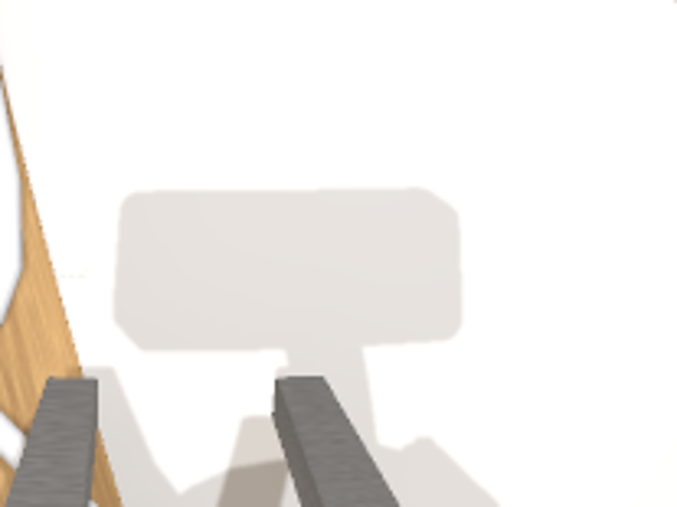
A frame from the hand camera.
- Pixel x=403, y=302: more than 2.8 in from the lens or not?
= yes
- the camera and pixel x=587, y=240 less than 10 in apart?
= yes
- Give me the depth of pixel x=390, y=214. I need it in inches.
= 7
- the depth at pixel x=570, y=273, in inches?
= 7
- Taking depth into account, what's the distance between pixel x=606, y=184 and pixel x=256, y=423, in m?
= 0.10
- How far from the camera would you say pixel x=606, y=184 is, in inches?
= 7
